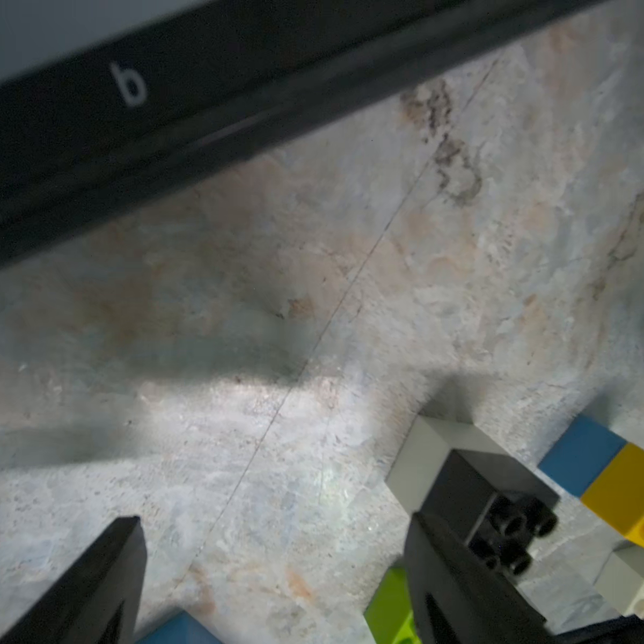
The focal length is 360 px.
The side-to-side move that centers the gripper on the blue lego brick at [588, 446] is 14.3cm to the right.
The approach depth from the fingertips to the yellow brick at [642, 495] is about 3.7cm.
The fingertips would come level with the blue lego brick at [588, 446] after a forward move of 6.0cm.
In the photo, the yellow brick at [642, 495] is found to the right of the gripper.
